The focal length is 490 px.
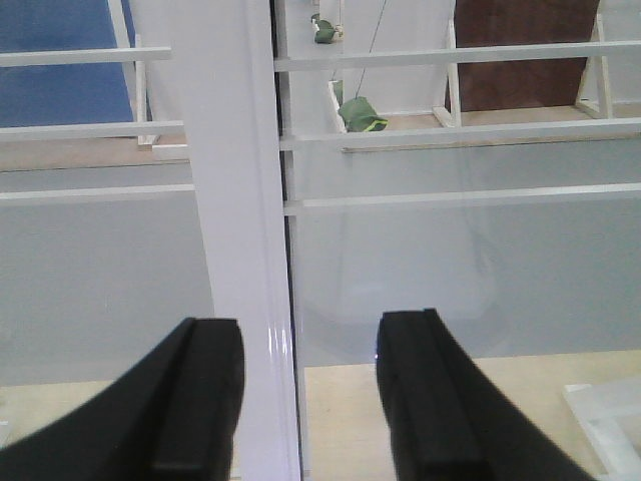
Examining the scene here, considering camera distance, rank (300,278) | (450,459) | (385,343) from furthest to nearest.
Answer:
(300,278) > (385,343) > (450,459)

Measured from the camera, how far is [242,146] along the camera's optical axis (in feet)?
1.385

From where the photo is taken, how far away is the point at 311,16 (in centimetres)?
38.1

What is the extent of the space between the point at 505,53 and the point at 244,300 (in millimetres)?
323

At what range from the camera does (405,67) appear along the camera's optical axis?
0.408 meters

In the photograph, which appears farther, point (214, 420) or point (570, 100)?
point (570, 100)

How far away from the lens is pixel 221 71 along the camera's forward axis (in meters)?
0.392

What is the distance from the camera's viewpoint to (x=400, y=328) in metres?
0.103

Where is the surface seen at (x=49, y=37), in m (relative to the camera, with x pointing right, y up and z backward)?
(-0.230, 0.161, -0.440)

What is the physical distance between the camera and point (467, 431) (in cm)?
7.5

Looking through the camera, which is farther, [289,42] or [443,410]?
[289,42]

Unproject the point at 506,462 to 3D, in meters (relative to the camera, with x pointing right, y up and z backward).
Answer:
(0.027, -0.033, -0.069)

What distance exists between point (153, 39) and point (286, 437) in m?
0.459

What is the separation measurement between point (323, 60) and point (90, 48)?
0.211 m

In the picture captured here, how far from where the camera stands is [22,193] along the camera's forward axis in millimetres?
496

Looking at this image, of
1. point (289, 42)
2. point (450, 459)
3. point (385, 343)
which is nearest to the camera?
point (450, 459)

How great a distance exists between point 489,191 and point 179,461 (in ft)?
1.435

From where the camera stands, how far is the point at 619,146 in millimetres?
445

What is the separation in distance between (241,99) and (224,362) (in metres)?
0.335

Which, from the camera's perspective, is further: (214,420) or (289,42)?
(289,42)

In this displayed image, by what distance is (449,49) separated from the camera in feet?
1.319

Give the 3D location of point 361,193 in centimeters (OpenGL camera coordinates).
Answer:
(4.7, 2.5, -46.1)

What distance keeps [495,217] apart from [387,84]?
0.576 ft
